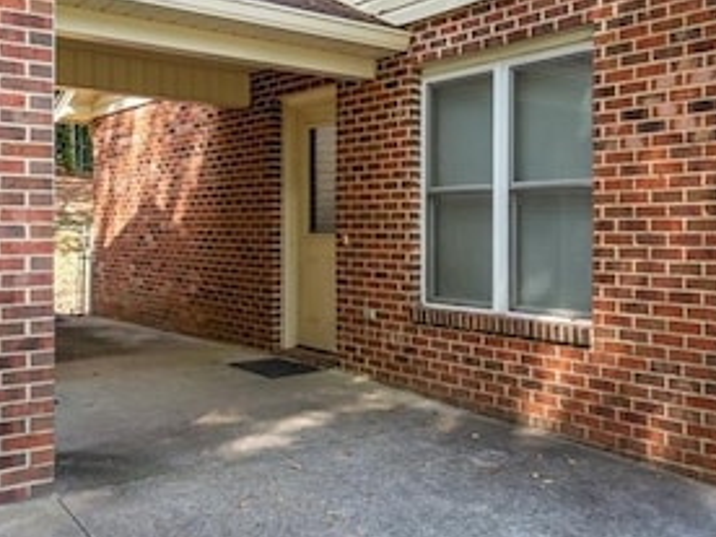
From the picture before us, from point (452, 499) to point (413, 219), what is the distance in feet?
8.56

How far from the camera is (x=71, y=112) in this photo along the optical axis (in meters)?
11.3

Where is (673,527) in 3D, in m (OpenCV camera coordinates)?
(1.32, 1.10, 3.29)

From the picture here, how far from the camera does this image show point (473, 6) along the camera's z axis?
5.27 metres

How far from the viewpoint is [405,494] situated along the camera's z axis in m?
3.79

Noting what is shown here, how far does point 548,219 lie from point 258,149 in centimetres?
399

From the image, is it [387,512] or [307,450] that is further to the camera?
[307,450]

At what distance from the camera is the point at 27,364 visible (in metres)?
3.78

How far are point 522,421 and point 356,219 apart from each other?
2.31 metres

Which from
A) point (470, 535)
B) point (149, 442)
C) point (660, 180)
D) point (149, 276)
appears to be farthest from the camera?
point (149, 276)

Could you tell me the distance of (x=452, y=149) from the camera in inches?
222

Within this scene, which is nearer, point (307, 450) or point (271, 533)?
point (271, 533)

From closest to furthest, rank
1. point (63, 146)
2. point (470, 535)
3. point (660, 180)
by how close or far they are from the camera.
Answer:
point (470, 535) → point (660, 180) → point (63, 146)

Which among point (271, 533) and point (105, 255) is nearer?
point (271, 533)

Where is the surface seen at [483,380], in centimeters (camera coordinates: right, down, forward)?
(82, 72, 524)

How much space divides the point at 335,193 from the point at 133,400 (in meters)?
2.24

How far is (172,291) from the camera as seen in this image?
32.3 ft

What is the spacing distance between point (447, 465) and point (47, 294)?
6.51 feet

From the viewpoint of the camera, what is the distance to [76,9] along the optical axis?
211 inches

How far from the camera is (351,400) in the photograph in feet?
18.8

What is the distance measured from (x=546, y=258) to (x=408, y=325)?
1388mm

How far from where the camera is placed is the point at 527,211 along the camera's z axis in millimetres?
5060

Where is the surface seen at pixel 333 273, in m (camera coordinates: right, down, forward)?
(-0.18, 0.04, 7.60)
